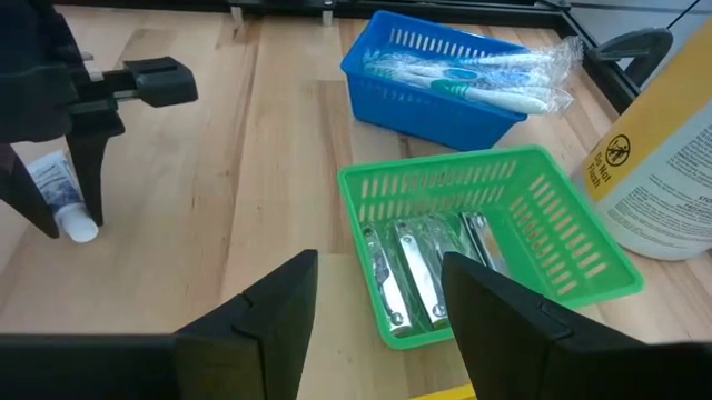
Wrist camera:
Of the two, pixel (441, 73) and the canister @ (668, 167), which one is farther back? pixel (441, 73)
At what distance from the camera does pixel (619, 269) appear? 204 millimetres
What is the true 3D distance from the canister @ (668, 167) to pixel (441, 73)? 174 millimetres
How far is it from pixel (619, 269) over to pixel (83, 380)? 247 millimetres
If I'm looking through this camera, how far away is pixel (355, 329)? 224 millimetres
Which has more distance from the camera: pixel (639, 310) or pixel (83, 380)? pixel (639, 310)
